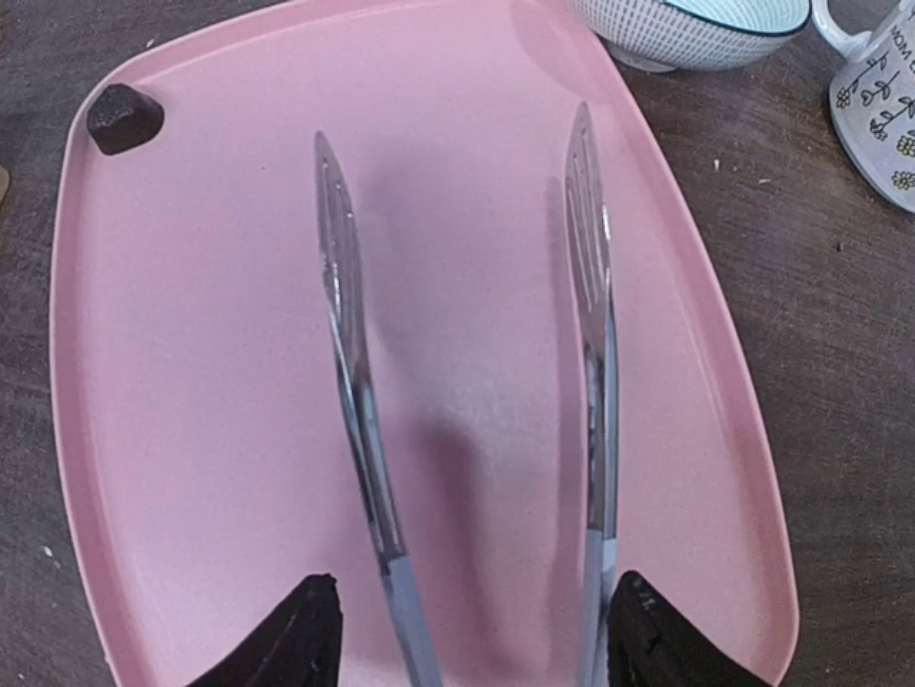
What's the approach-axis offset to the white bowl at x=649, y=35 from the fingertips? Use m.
Something like 0.095 metres.

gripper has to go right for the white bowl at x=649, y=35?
yes

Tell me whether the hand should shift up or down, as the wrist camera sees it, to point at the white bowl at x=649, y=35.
Should be up.

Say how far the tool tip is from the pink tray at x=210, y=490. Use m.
0.088 metres from the fingertips.

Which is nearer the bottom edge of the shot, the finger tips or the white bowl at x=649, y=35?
The finger tips are nearer the bottom of the shot than the white bowl at x=649, y=35.

